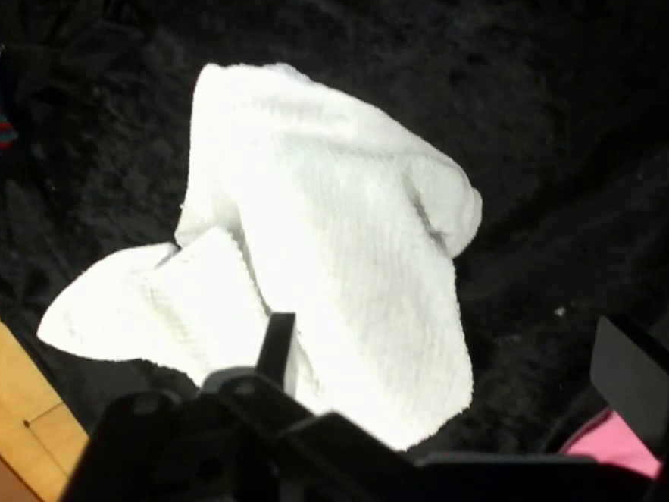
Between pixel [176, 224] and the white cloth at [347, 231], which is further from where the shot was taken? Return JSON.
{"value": "pixel [176, 224]"}
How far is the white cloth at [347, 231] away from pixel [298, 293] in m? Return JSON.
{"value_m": 0.037}
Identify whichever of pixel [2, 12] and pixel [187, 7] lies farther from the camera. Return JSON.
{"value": "pixel [2, 12]"}
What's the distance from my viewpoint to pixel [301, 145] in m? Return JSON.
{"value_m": 0.258}
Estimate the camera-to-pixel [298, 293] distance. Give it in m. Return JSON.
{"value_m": 0.252}
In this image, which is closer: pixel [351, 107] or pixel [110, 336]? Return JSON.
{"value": "pixel [351, 107]"}
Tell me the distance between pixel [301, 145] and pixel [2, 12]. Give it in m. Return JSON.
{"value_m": 1.338}
